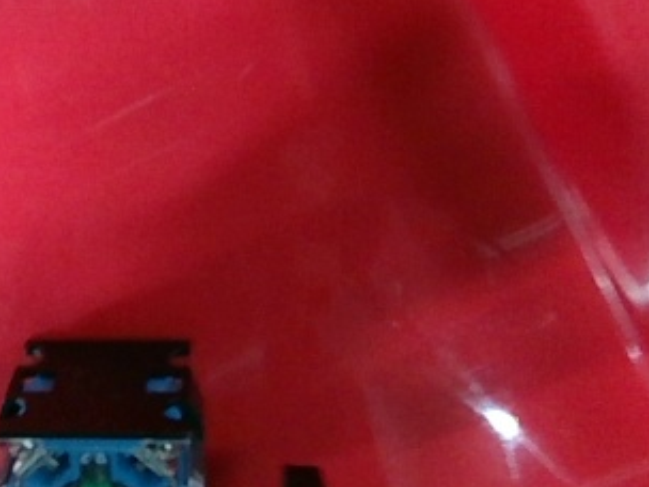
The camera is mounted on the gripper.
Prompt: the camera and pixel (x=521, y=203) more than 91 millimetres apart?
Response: Yes.

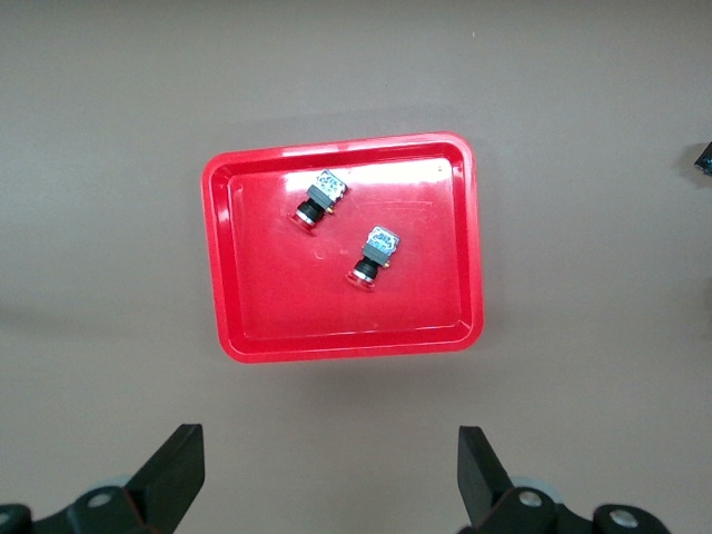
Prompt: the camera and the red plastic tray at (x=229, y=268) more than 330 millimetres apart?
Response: Yes.

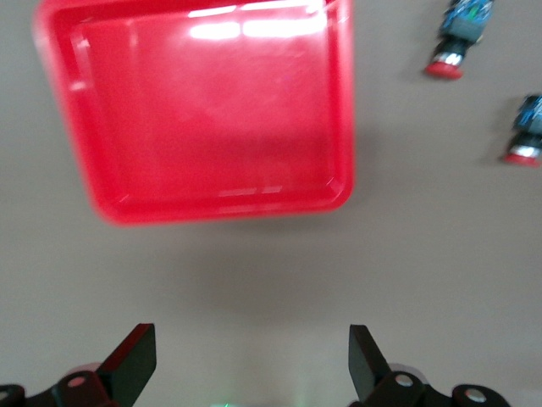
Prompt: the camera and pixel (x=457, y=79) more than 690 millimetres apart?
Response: No.

